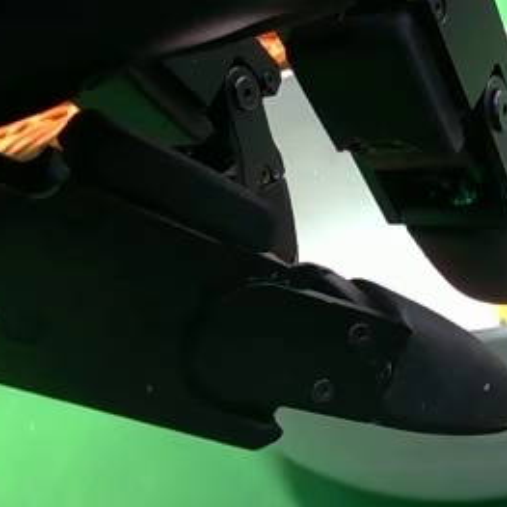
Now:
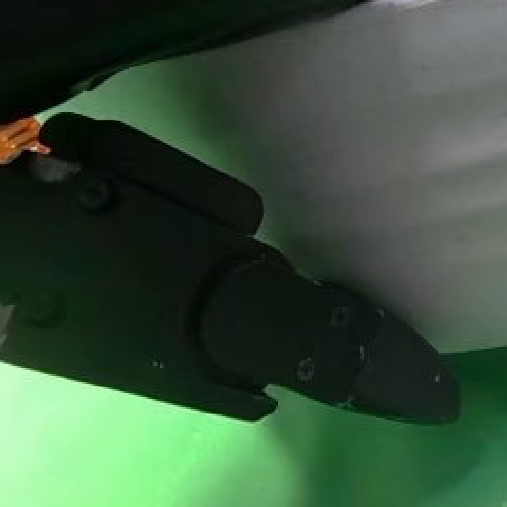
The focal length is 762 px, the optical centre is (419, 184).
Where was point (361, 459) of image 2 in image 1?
out of view
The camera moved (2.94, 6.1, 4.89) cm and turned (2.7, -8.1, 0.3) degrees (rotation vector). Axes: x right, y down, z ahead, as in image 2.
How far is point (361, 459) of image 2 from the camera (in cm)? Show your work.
Match in image 1: out of view, so can't triangulate
Depth by eye ≈ 15.9 cm
